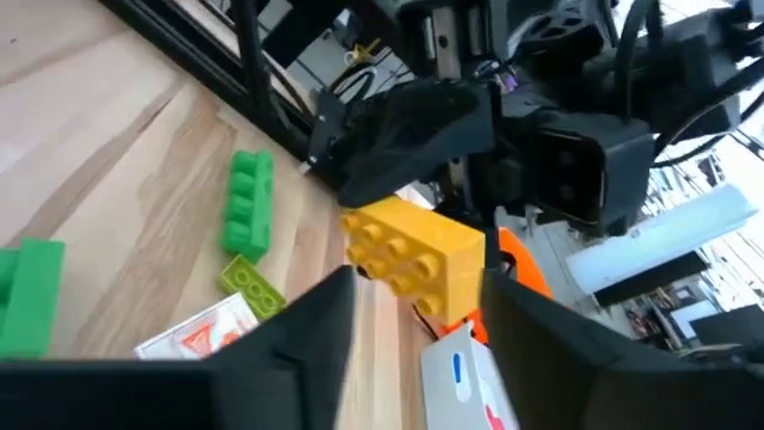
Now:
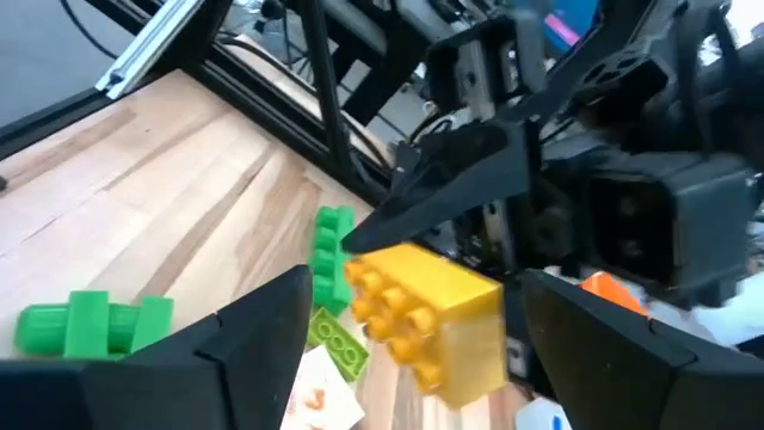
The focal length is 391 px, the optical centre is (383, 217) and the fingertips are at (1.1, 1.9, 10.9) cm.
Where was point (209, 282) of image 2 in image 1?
[107, 226]
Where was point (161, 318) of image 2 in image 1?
[49, 264]
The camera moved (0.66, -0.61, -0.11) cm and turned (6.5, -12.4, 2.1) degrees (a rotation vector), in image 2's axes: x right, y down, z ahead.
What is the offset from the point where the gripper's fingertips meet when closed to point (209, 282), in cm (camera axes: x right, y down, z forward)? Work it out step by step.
Match in image 1: (107, 226)
Lens distortion: small
With the camera's turn undone = (107, 226) rotated by (-6.5, 12.4, -2.1) degrees = (218, 275)
Parallax in x = 218 - 209 = 9 px, too small to triangulate
Depth: about 31.8 cm
Right of the camera = (x - centre x) * depth / focal length = (209 - 383) * 31.8 / 391 = -14.2 cm
Down from the camera = (y - centre y) * depth / focal length = (282 - 217) * 31.8 / 391 = 5.3 cm
From the fingertips = (right, down, depth) - fingertips = (-14.2, 5.3, 31.8) - (1.1, 1.9, 10.9) = (-15.3, 3.4, 20.9) cm
Is that point where the fingertips would close? no
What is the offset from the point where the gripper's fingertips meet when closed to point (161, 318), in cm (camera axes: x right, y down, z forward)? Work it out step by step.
Match in image 1: (49, 264)
Lens distortion: small, but there's too little parallax to triangulate reliably
Depth: about 24.9 cm
Right of the camera: about -14.3 cm
Down from the camera: about 6.5 cm
From the fingertips = (right, down, depth) - fingertips = (-14.3, 6.5, 24.9) - (1.1, 1.9, 10.9) = (-15.4, 4.6, 14.0) cm
Is that point where the fingertips would close? no
